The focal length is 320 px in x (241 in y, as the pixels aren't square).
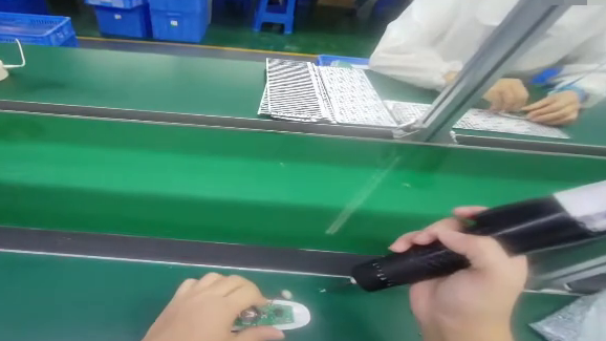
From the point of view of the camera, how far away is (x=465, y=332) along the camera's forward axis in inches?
9.72

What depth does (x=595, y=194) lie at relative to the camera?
0.813 ft

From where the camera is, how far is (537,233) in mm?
264

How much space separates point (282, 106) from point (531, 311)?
1.766 ft

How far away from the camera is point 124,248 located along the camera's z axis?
340 millimetres

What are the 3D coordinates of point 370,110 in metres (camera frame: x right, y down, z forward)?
(0.127, -0.161, 0.745)

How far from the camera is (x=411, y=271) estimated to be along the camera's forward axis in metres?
0.290

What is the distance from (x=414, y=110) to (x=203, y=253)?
23.89 inches

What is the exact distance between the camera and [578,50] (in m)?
1.001

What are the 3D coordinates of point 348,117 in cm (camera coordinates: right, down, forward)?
(7.9, -13.7, 70.2)

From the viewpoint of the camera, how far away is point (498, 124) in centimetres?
81.3

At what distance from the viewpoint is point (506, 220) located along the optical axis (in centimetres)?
27.2

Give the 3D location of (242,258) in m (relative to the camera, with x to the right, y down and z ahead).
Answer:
(-0.076, 0.147, 0.390)

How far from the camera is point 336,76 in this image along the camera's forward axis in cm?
86.7
